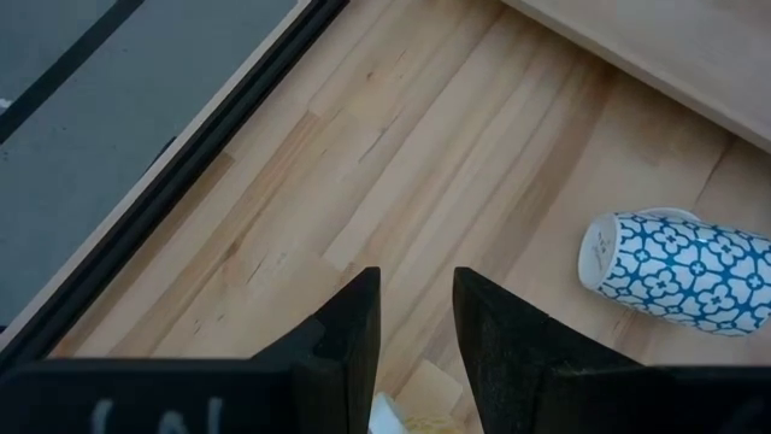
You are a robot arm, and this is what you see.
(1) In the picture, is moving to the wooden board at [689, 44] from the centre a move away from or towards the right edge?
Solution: towards
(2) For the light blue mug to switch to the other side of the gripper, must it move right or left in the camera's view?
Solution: left
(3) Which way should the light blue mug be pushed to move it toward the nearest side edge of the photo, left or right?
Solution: right
